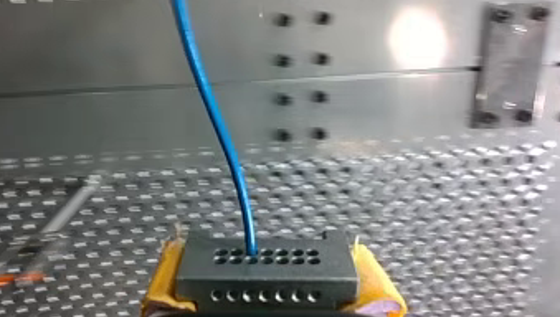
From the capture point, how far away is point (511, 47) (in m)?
0.411

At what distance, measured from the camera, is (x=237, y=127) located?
41.1cm

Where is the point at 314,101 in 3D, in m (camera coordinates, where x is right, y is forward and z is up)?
(0.028, 0.412, 0.046)

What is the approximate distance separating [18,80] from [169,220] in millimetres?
162

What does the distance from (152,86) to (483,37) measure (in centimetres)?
26.6

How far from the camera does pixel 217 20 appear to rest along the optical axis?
15.31 inches

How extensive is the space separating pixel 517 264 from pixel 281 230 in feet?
0.736

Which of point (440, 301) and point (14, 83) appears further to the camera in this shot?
point (440, 301)

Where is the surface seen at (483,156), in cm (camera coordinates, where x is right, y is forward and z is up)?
(17.4, 43.8, 0.2)

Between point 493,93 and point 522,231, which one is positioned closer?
point 493,93

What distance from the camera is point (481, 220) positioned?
0.453 m

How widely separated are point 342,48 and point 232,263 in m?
0.318

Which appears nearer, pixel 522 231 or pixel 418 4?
pixel 418 4

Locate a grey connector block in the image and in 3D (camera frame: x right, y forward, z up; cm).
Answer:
(268,284), at (-0.2, 10.7, -2.7)

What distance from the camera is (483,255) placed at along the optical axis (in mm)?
465

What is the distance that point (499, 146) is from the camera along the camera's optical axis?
436 millimetres

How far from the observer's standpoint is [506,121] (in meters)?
0.426

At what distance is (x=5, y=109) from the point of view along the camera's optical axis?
0.390m

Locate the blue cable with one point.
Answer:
(217, 116)
